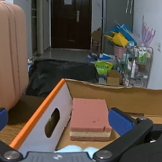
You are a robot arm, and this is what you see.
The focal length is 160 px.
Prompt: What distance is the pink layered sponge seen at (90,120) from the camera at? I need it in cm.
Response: 27.0

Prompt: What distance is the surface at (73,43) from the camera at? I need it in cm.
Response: 453.2

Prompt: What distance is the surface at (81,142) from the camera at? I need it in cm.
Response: 25.9

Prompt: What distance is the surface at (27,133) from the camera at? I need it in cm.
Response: 17.9

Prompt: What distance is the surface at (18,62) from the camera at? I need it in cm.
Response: 30.3

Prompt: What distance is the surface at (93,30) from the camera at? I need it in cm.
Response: 434.5

